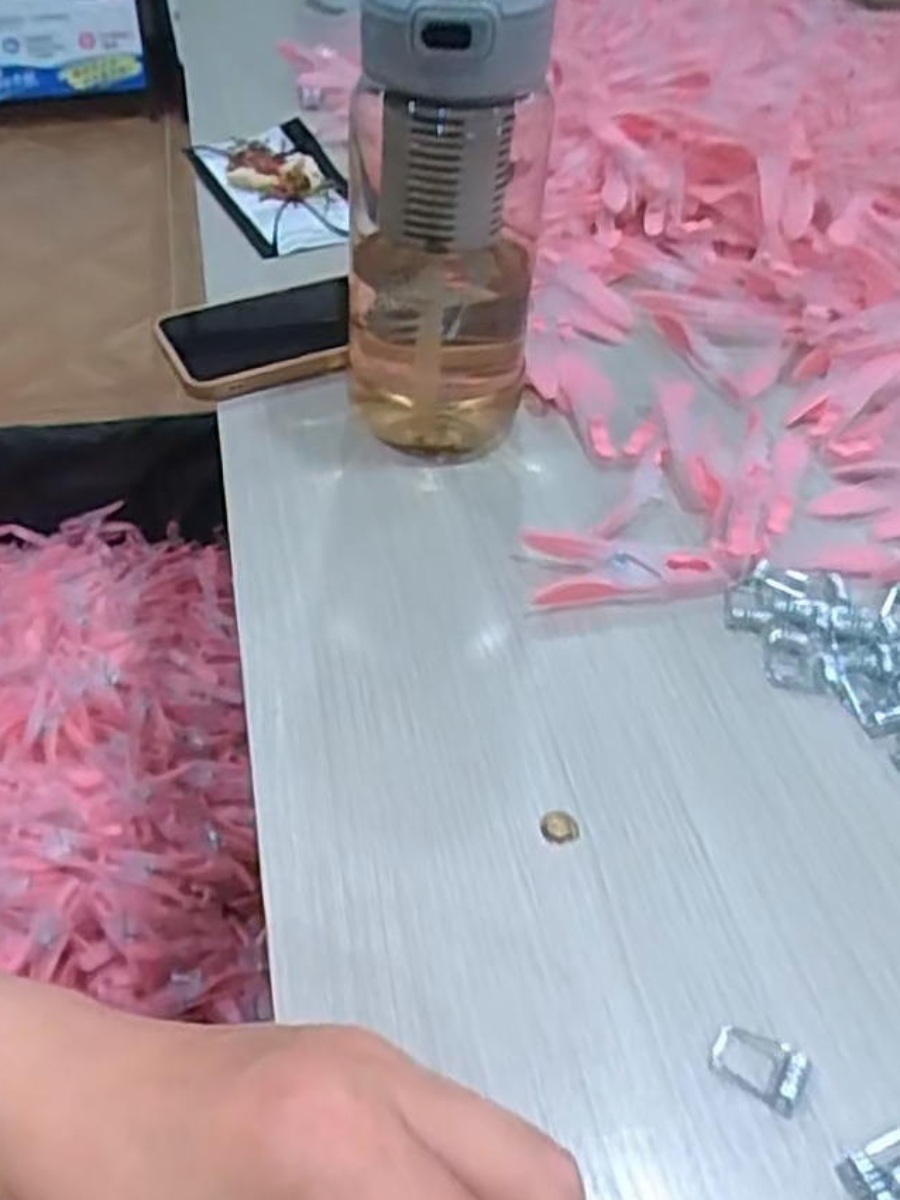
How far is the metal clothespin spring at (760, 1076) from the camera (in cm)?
26.6
